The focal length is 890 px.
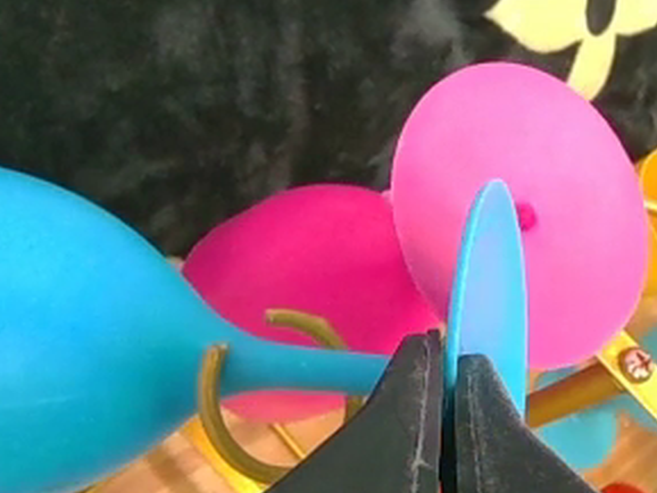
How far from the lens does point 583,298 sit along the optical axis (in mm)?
204

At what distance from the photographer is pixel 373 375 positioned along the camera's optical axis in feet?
0.53

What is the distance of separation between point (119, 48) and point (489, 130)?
176mm

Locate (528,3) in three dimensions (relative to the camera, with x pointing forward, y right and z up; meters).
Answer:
(0.445, 0.102, 0.124)

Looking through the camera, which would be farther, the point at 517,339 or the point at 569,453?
the point at 569,453

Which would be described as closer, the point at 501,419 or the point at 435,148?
the point at 501,419

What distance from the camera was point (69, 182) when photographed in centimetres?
34.1

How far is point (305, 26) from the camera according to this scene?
0.37 m

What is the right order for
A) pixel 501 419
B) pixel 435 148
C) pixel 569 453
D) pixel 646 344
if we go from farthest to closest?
pixel 569 453
pixel 646 344
pixel 435 148
pixel 501 419

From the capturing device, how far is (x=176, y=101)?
0.35 metres

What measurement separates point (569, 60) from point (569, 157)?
0.30m

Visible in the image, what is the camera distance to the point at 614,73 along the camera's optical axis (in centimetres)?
51.9

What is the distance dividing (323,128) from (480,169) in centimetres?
20.2

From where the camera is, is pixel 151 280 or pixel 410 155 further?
pixel 410 155

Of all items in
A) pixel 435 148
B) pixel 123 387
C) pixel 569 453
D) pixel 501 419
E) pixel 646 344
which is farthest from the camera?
pixel 569 453

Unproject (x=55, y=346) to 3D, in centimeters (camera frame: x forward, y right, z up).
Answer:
(16.3, -4.7, -1.8)

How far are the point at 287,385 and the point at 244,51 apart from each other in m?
0.22

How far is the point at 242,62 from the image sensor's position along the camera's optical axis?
360 mm

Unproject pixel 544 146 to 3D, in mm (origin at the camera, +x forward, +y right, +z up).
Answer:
(209, 52, 24)

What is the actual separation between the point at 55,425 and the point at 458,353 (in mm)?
75

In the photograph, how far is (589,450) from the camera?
605 millimetres

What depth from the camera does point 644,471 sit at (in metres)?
0.62

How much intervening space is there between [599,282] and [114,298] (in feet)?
0.36
